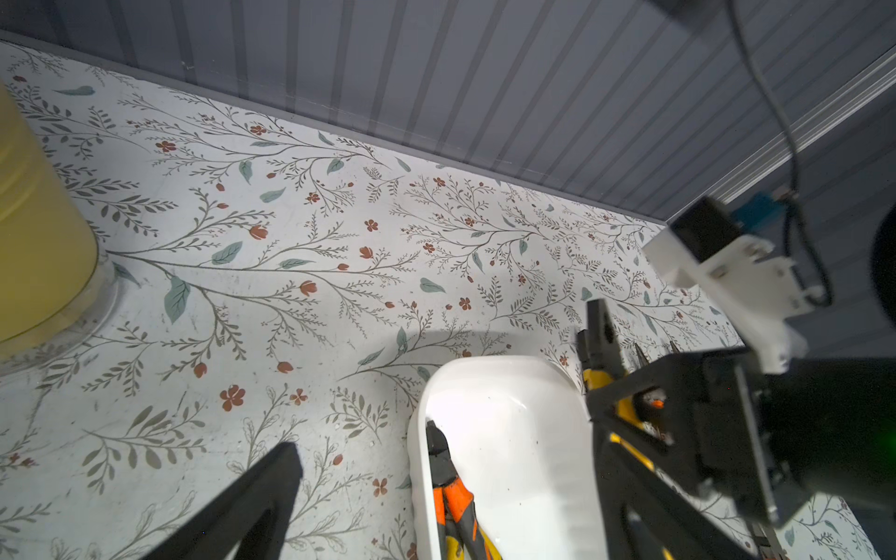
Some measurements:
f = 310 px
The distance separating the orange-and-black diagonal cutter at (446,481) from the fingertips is 0.166 metres.
